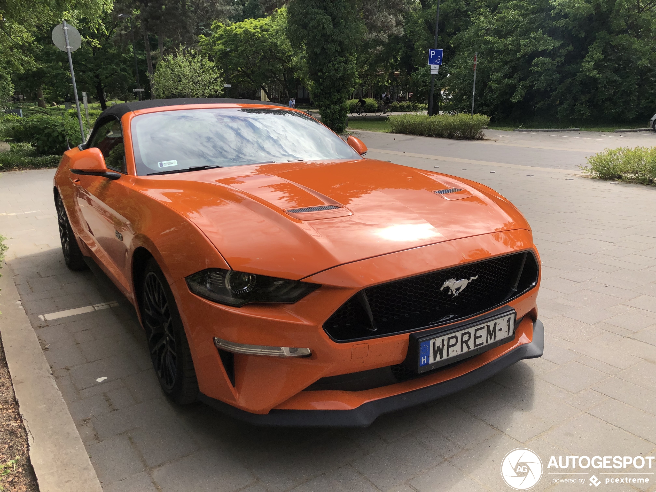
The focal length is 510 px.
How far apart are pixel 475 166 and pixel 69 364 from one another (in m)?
10.4

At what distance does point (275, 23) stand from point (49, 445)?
39898 millimetres

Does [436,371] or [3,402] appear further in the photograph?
[3,402]

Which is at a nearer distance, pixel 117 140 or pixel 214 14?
pixel 117 140

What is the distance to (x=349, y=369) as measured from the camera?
204 cm

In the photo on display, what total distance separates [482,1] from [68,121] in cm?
2655

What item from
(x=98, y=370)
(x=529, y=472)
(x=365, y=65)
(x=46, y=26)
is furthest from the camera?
(x=365, y=65)

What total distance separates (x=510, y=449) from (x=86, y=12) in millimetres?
16985

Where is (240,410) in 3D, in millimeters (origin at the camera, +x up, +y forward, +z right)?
(-688, 2123, -368)

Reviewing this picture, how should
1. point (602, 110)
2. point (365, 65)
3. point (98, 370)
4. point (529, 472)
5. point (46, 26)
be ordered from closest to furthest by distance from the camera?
point (529, 472) < point (98, 370) < point (46, 26) < point (602, 110) < point (365, 65)

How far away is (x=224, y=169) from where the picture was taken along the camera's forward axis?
10.2 ft

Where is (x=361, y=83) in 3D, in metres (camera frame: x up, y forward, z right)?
(12.11, 37.78, 2.49)

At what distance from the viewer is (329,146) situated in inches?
151

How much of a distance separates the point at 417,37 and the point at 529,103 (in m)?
8.83

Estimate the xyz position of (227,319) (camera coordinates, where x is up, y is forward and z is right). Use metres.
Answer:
(-0.30, 2.05, -0.41)

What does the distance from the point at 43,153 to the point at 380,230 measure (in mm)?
15341

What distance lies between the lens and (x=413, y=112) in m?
39.3

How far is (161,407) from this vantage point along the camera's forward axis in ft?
8.89

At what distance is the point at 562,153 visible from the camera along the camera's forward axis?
14.9m

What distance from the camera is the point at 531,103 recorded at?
1121 inches

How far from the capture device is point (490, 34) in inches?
1136

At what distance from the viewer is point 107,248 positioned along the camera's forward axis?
3443 millimetres

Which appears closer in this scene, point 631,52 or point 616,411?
point 616,411
